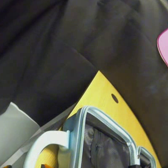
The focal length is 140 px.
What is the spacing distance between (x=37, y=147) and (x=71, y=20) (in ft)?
2.198

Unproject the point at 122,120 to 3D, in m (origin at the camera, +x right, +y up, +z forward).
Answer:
(0.177, -0.165, 0.561)

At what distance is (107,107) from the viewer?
515mm

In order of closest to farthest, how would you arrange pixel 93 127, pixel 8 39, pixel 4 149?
pixel 93 127 → pixel 8 39 → pixel 4 149

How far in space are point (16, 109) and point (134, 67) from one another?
0.879 m

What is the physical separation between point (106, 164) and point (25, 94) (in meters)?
0.790

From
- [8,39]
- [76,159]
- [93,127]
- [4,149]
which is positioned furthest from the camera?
[4,149]

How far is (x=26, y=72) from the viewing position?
0.771m

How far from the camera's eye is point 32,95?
2.810 ft

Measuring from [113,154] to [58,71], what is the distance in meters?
0.613

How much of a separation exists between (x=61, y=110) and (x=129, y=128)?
48.6 cm

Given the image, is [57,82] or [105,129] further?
[57,82]

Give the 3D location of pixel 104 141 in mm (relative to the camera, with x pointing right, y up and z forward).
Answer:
(50, -130, 259)

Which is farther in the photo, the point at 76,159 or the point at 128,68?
the point at 128,68

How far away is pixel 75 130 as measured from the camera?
17.1 cm

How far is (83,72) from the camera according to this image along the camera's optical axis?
2.512 ft

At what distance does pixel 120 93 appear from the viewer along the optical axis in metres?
0.784

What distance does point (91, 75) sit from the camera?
0.768 m

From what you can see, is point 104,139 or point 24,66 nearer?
point 104,139

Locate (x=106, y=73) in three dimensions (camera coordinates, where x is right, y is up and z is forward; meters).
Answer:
(0.129, 0.070, 0.765)

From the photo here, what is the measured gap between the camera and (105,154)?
9.31 inches

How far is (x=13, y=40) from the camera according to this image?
49.7 cm

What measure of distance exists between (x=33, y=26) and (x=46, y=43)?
0.504 feet
